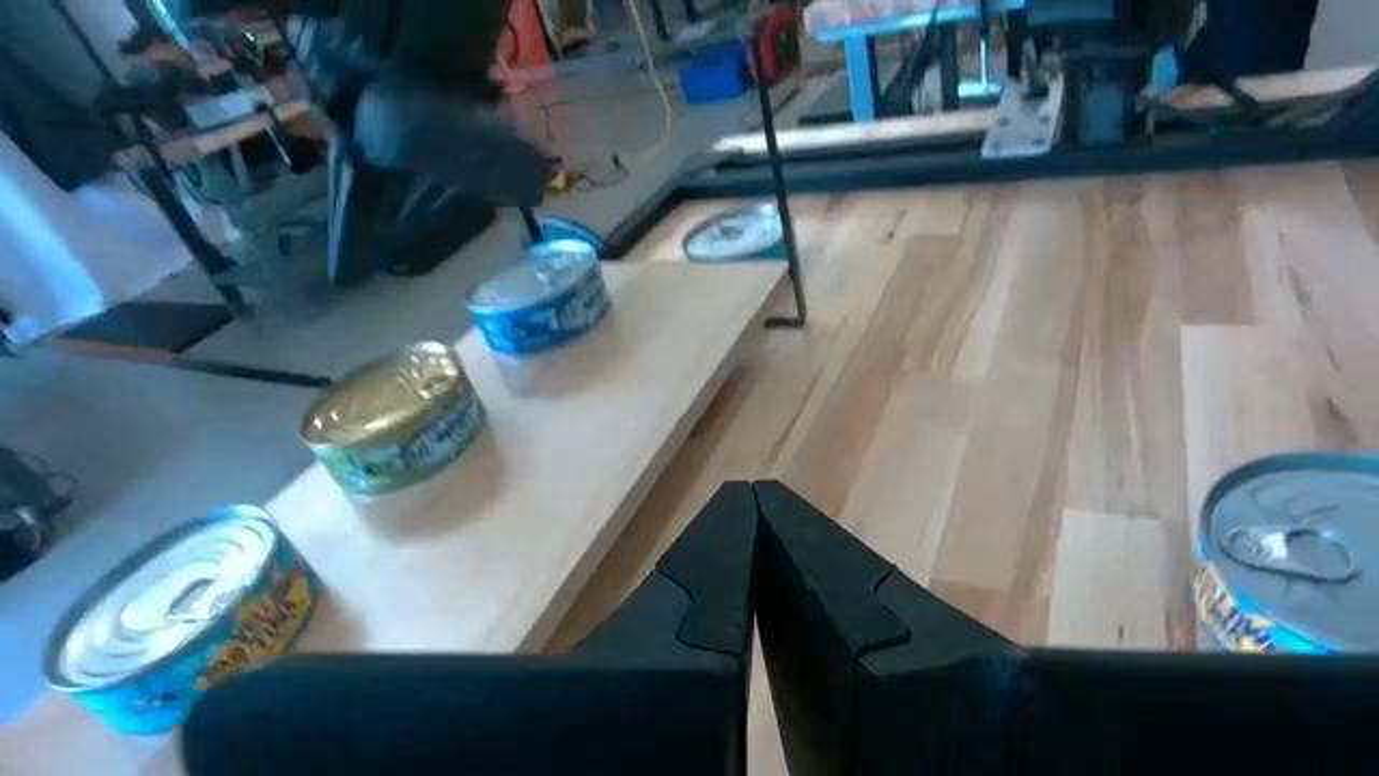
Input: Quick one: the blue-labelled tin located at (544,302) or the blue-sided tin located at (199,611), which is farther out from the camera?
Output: That's the blue-labelled tin.
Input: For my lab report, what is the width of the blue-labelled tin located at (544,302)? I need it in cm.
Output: The blue-labelled tin located at (544,302): about 7.9 cm.
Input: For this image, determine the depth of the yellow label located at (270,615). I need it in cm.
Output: 26.4 cm from the camera.
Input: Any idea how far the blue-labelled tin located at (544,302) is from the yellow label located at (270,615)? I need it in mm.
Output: The distance is about 206 mm.
